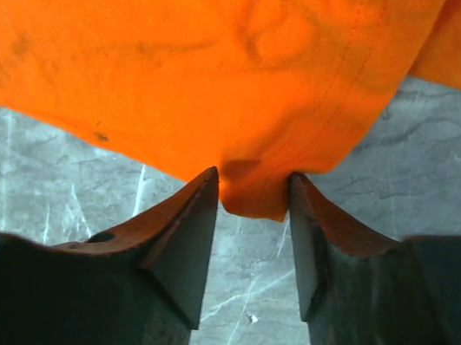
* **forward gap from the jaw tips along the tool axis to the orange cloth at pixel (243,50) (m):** 0.020
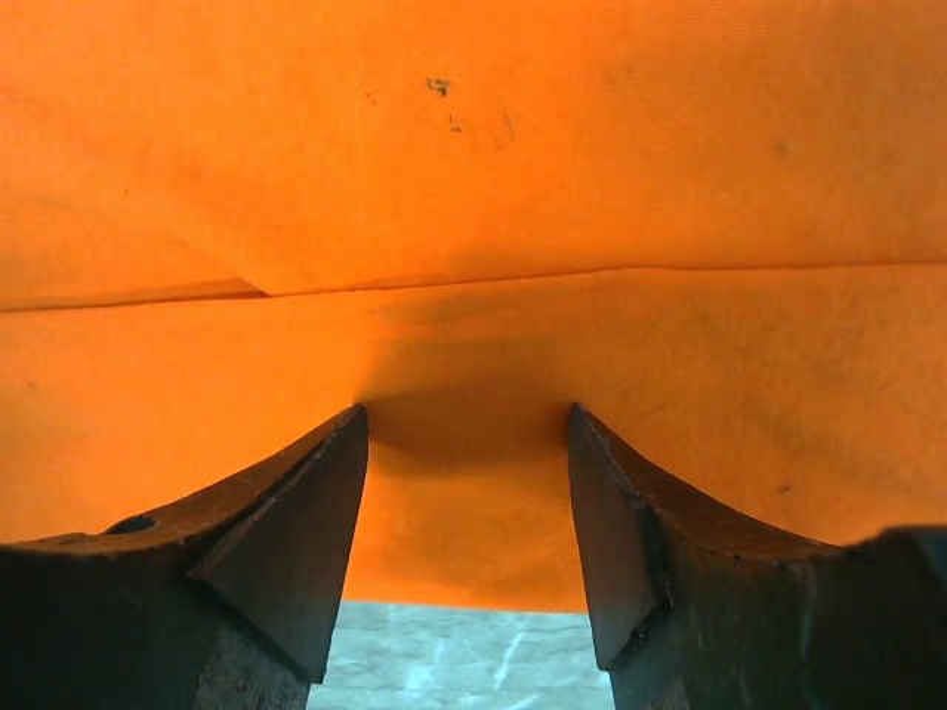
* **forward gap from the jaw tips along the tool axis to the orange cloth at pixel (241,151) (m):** 0.038
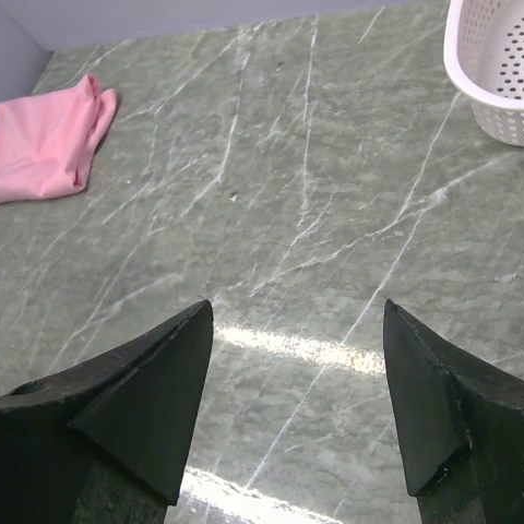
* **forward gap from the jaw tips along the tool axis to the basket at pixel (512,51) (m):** 0.372
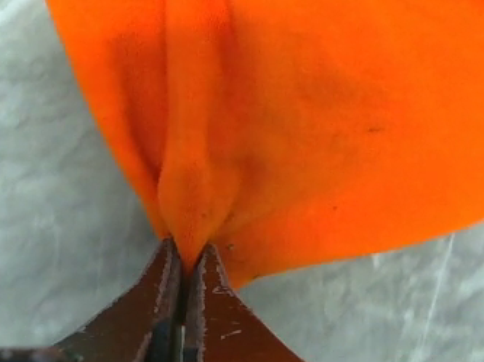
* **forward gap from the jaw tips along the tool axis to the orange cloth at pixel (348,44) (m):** 0.055
